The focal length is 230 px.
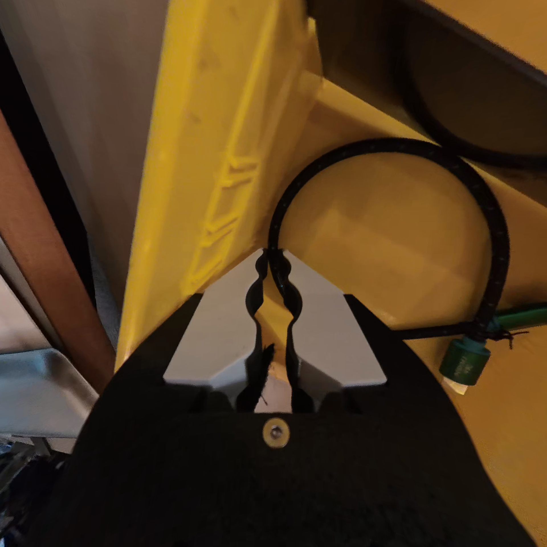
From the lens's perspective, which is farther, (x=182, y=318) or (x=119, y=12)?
(x=119, y=12)

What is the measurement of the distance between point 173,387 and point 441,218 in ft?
0.503

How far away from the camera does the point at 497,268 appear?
4.82 inches

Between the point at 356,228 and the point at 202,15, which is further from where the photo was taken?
the point at 356,228

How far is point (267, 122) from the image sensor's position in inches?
3.26

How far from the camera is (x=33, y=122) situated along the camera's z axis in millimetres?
155

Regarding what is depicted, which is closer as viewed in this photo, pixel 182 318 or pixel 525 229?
pixel 182 318

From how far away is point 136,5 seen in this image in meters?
0.118

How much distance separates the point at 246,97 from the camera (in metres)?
0.064

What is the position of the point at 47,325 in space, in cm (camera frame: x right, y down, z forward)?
(-16.5, 3.8, 16.7)

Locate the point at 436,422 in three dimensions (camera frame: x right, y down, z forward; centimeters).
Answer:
(3.9, 3.6, 5.5)

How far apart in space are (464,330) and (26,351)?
29.5 centimetres

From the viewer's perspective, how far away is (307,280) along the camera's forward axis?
10.4cm

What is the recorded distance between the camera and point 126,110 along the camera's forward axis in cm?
14.1

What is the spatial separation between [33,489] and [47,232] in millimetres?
2616

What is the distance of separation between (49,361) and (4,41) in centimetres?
20.2

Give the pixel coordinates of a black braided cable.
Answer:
(385,148)

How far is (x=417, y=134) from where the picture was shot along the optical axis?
0.117 meters
